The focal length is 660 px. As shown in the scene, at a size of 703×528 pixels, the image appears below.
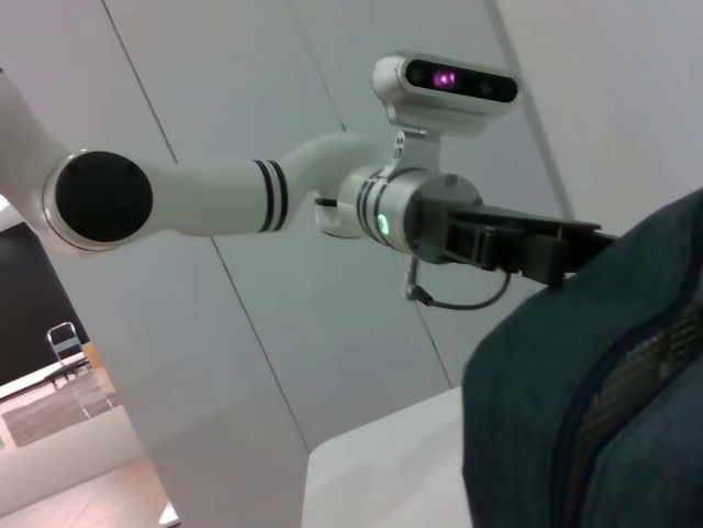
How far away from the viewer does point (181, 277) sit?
1.605 meters

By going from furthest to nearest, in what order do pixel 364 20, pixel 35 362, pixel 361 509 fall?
pixel 35 362
pixel 364 20
pixel 361 509

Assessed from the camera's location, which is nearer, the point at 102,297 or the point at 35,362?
the point at 102,297

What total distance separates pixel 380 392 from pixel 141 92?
0.914 m

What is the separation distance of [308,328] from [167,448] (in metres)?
0.468

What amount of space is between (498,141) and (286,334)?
68.6 cm

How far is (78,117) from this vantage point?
61.92 inches

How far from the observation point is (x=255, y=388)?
165.4cm

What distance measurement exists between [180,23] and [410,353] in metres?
0.938

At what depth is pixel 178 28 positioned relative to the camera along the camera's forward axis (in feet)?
5.017

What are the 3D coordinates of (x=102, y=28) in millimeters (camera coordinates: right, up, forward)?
(-588, 545, 1538)

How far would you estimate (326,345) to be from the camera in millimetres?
1632

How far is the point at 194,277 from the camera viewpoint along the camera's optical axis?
160.5cm

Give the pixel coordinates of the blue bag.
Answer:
(593,375)

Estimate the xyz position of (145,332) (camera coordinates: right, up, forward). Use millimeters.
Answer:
(-521, -162, 1627)

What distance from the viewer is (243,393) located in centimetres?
165.5

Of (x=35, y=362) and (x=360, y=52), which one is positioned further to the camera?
(x=35, y=362)

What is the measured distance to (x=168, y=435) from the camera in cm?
166.8
